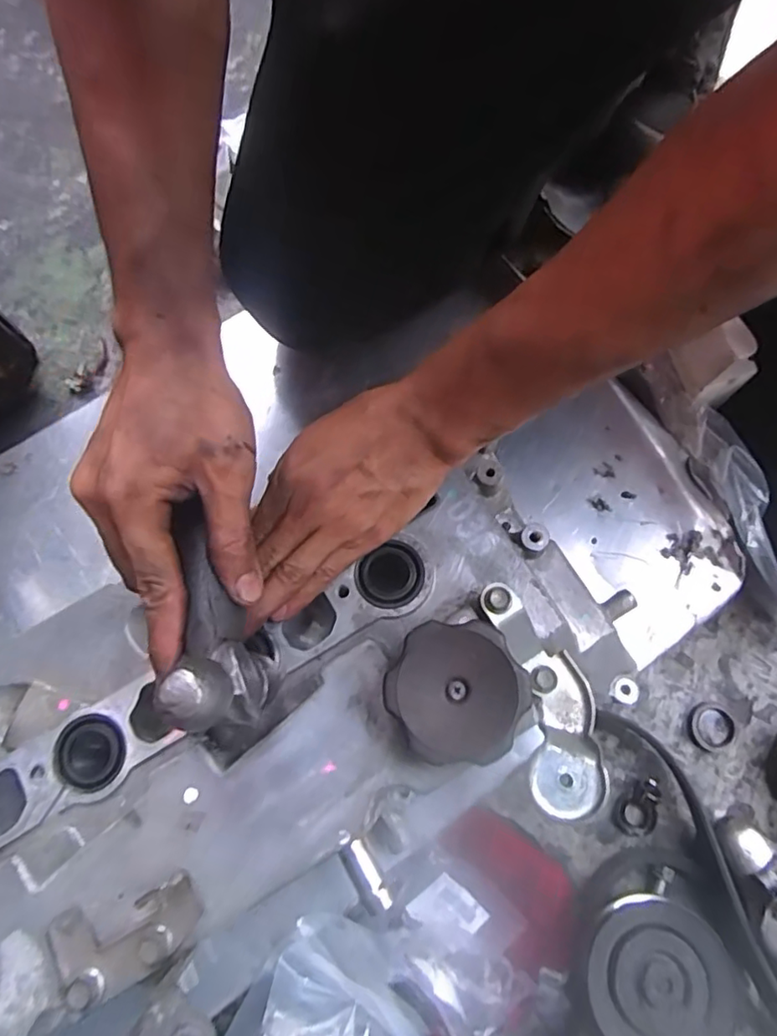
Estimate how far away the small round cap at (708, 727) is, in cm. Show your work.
Endpoints: (709, 703), (709, 753)
True size ≈ 3.6 cm
Apparent size = 753 − 703 = 50 px
Focal length ≈ 600 px
Distance = focal length × true size ÷ apparent size = 600 × 3.6 ÷ 50 = 43.2 cm
